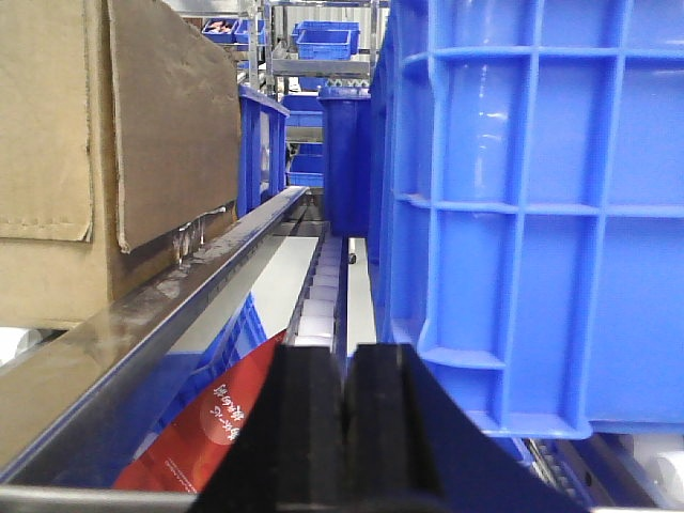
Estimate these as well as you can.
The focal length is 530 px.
| the spot at (67, 463)-the spot at (255, 406) closer to camera | The spot at (255, 406) |
| measured depth of the blue bin at pixel (534, 204) | 188 mm |
| which farther the spot at (205, 122) vs the box at pixel (108, 140) | The spot at (205, 122) |
